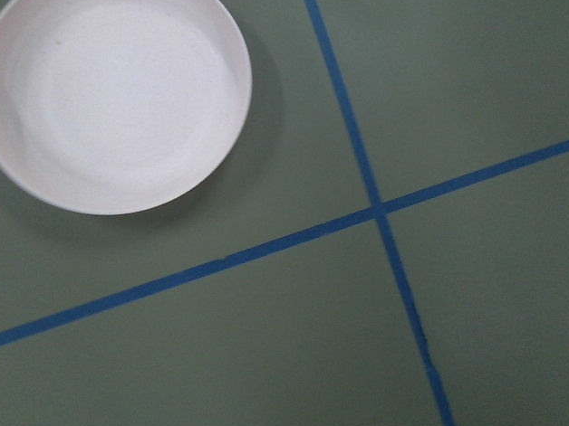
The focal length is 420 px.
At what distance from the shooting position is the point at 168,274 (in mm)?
322

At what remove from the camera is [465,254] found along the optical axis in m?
0.351

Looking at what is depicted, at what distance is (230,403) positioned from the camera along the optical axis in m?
0.321

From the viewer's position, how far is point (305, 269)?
335 millimetres

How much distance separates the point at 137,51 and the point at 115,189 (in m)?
0.111

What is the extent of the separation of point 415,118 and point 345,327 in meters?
0.184

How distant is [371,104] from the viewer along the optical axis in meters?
0.353

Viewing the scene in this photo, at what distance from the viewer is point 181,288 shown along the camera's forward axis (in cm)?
32.2

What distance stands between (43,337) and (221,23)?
0.272 meters

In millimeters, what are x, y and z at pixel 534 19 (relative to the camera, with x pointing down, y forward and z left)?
(-175, 378, -225)

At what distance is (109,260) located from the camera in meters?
0.317

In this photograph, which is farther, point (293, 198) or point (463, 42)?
point (463, 42)

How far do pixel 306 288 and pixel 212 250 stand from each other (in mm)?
81

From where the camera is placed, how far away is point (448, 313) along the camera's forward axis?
13.58 inches

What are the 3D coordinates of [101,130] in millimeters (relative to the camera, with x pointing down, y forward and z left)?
(-63, 321, 140)

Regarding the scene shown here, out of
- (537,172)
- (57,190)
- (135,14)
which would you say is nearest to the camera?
(57,190)

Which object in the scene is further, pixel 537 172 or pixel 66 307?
pixel 537 172

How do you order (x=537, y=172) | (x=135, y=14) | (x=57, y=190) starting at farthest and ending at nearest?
(x=537, y=172) > (x=135, y=14) > (x=57, y=190)

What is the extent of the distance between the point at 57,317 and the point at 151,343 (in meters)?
0.071

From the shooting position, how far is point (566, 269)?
0.363 meters

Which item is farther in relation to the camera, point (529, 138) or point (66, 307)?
point (529, 138)

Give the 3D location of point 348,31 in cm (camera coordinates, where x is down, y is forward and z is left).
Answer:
(-15.4, 35.7, -5.4)
